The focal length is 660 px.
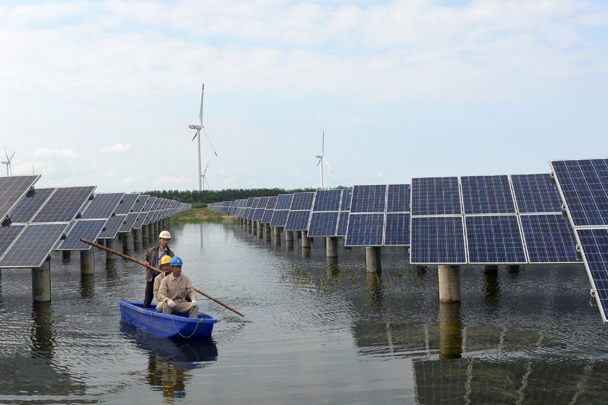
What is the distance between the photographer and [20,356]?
16211 mm

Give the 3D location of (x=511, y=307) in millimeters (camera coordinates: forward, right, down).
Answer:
(22583, 6839, 3460)

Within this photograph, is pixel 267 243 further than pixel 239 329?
Yes

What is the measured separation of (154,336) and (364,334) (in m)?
5.93

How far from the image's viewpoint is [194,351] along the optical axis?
55.7 feet

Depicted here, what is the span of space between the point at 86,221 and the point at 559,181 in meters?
27.2

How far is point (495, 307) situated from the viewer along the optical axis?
22557 millimetres

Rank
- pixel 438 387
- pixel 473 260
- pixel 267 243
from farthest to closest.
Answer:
pixel 267 243 > pixel 473 260 > pixel 438 387

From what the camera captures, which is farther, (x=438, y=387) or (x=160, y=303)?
(x=160, y=303)

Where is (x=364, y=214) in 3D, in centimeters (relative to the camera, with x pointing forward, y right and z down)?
(3513, 311, 63)

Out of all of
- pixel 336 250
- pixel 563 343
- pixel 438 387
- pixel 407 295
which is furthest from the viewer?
pixel 336 250

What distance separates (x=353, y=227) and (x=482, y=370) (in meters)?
19.2

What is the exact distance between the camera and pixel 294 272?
35.3 m

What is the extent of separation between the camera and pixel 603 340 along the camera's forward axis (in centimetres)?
1745

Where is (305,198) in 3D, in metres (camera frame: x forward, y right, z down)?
(57.31, 0.02, -0.35)

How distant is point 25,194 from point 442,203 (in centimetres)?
1483

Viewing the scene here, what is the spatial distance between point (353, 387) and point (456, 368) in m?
2.76

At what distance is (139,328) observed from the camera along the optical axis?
63.7 ft

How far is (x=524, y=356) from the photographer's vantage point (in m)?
15.9

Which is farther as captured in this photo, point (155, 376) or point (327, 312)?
point (327, 312)

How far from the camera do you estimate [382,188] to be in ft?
124

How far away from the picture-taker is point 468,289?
26625 mm

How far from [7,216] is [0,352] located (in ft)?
11.5
